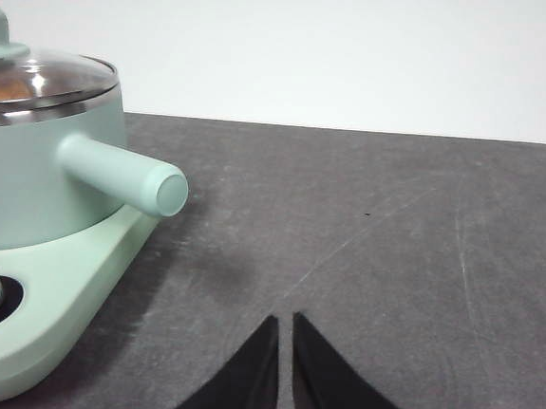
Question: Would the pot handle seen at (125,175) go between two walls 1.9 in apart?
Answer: Yes

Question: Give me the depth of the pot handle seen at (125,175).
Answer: 24 cm, roughly.

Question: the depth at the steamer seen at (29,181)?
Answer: It's 26 cm away.

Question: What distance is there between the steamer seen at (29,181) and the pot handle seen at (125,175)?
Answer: They're about 7 cm apart.

